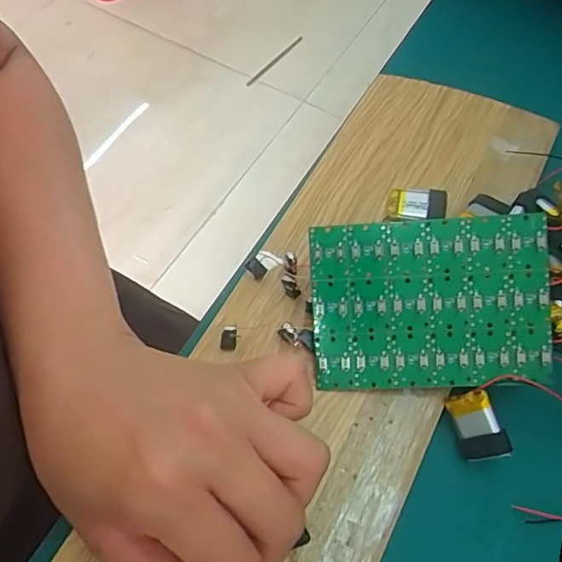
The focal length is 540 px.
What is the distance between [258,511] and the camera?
19.4 centimetres

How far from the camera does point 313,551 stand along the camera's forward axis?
0.229m

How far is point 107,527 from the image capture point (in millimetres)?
197

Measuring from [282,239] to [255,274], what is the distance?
2.7 cm

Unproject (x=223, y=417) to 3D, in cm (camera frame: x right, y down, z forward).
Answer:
(-2.1, 4.9, 19.4)

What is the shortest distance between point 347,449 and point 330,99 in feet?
4.026

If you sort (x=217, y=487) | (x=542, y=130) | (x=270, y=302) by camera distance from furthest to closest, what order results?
(x=542, y=130), (x=270, y=302), (x=217, y=487)

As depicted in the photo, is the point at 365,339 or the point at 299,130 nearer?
the point at 365,339

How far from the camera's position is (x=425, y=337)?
25.3 centimetres

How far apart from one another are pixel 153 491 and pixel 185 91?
140.6cm

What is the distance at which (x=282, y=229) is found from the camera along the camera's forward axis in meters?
0.299

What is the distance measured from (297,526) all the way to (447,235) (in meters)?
0.142

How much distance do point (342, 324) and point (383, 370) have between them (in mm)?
29

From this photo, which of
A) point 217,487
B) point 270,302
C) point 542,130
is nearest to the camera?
point 217,487

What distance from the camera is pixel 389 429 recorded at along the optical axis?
0.827 ft

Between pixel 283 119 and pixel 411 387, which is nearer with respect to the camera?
pixel 411 387

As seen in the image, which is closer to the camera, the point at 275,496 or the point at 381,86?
the point at 275,496

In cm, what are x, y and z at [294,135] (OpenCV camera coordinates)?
(3.3, -35.6, 131.5)

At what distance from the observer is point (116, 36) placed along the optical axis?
1.471 m

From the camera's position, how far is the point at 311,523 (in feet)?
0.767

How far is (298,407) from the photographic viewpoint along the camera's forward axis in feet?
0.733

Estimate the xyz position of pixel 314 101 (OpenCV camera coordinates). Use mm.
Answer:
(83, -451, 1350)

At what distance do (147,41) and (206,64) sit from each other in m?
0.186
